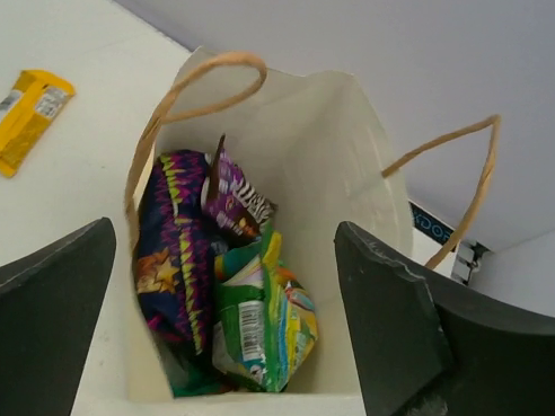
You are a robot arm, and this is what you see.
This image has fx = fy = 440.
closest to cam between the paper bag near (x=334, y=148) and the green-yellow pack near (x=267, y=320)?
The green-yellow pack

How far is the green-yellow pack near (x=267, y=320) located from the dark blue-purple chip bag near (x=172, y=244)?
8.8 centimetres

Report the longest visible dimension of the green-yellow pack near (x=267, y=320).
11.6 centimetres

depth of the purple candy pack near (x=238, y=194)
35.6 centimetres

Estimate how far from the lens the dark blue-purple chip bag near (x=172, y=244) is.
31.6 centimetres

